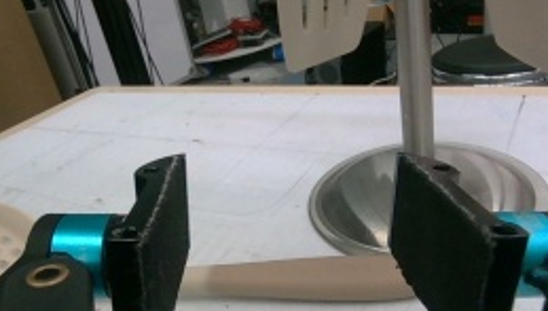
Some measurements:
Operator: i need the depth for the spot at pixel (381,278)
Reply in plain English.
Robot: Seen from the camera, the spot at pixel (381,278) lies at a depth of 23.2 cm.
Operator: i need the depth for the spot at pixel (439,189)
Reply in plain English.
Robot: Seen from the camera, the spot at pixel (439,189) lies at a depth of 8.8 cm.
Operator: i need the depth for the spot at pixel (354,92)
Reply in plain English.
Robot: Seen from the camera, the spot at pixel (354,92) lies at a depth of 49.3 cm.
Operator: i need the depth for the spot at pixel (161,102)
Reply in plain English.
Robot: Seen from the camera, the spot at pixel (161,102) lies at a depth of 59.2 cm.
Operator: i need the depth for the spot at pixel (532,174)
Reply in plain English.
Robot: Seen from the camera, the spot at pixel (532,174) lies at a depth of 28.7 cm.
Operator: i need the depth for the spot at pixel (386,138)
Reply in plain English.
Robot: Seen from the camera, the spot at pixel (386,138) lies at a depth of 38.1 cm.
